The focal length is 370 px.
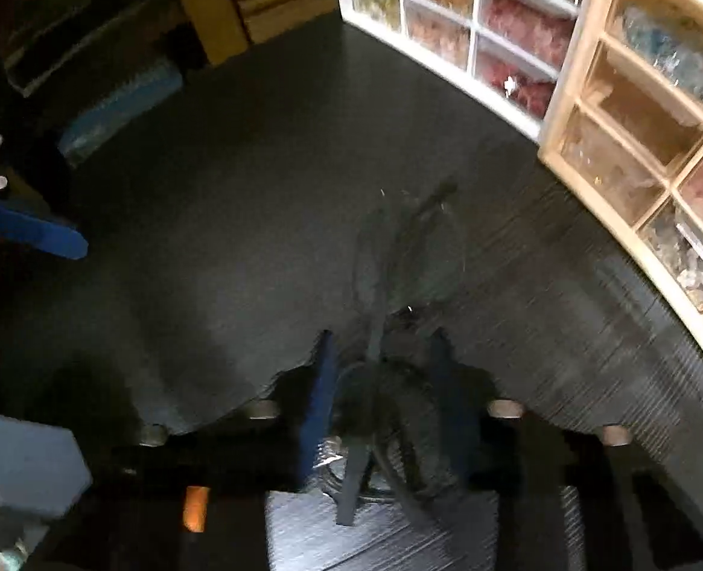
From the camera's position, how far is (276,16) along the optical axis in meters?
0.325

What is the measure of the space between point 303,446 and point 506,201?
5.36 inches

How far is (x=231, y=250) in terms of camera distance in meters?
0.169

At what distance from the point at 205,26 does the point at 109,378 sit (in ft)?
1.133

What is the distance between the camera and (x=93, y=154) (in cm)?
21.9

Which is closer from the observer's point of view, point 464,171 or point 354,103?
point 464,171

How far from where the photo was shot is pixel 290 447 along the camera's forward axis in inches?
2.97

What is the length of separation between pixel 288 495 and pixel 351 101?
19.9 cm

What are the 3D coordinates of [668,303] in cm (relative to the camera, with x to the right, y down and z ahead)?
(14.6, 1.3, 12.7)

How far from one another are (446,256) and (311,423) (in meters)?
0.094

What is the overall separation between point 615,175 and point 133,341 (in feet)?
0.783

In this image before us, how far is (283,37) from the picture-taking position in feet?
0.753

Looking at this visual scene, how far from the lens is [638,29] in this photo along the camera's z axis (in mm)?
73

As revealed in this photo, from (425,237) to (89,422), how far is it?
0.193 m

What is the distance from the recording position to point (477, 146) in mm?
170

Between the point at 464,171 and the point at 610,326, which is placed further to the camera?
the point at 464,171

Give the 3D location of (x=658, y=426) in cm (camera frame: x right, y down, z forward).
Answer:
(12.8, 6.6, 11.0)

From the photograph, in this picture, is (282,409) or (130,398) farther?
(130,398)

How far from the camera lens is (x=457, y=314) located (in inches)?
5.64

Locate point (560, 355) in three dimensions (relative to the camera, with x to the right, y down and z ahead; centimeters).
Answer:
(8.3, 3.0, 13.1)

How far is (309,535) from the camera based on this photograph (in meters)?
0.121

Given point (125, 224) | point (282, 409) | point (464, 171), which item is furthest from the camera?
point (125, 224)

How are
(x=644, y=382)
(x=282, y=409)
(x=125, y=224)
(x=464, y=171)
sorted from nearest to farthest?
1. (x=282, y=409)
2. (x=644, y=382)
3. (x=464, y=171)
4. (x=125, y=224)
